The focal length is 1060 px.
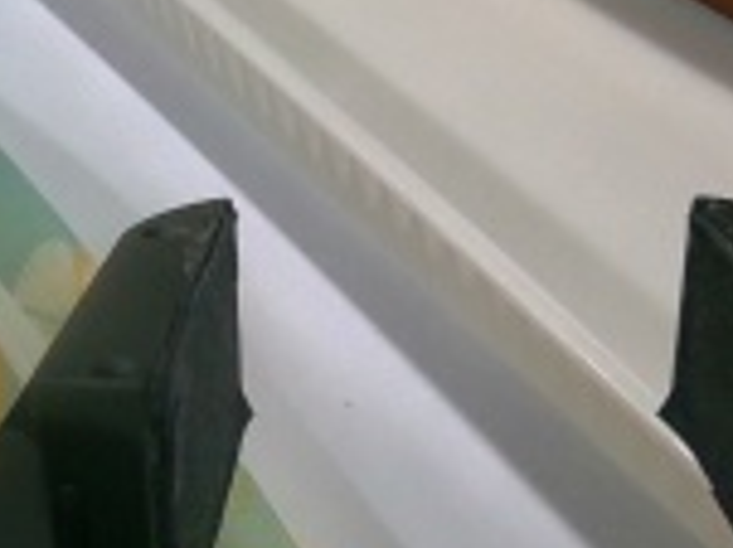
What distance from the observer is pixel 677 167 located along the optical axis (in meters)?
0.20

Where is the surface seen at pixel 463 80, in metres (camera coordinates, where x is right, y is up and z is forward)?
(0.020, 0.040, 0.215)

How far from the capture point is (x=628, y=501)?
0.553 feet

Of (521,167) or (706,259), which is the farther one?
(521,167)

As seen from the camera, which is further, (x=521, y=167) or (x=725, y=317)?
(x=521, y=167)

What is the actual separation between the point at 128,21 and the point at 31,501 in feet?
0.63

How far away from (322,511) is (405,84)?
3.51 inches

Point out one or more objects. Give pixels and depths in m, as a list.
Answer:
- white tray (541, 181): 0.199 m

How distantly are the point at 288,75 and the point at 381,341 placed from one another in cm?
5.1

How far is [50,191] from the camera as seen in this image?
222mm

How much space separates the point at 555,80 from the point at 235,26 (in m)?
0.07

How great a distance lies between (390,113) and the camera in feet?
0.70

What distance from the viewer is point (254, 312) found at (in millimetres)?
199

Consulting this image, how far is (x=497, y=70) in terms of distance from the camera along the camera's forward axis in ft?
0.70

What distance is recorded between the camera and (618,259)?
0.19 metres

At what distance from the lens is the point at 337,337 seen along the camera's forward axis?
19.3 cm

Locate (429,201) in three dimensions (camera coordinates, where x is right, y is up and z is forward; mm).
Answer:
(10, 11, 158)

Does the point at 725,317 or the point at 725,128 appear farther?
the point at 725,128
